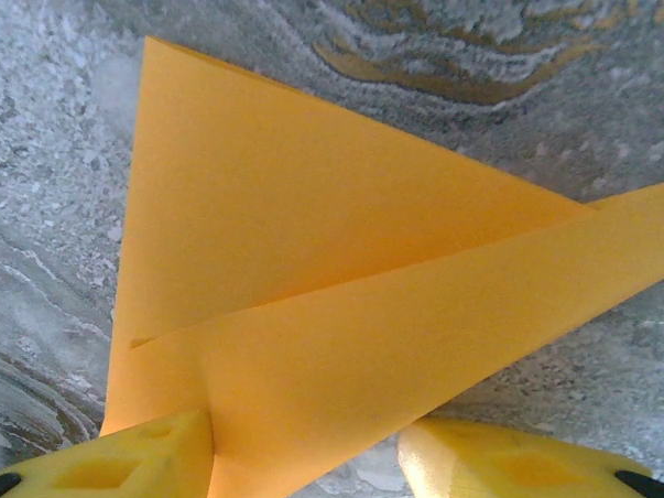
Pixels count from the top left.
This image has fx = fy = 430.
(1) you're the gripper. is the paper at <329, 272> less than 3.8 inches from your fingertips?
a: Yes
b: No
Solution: a
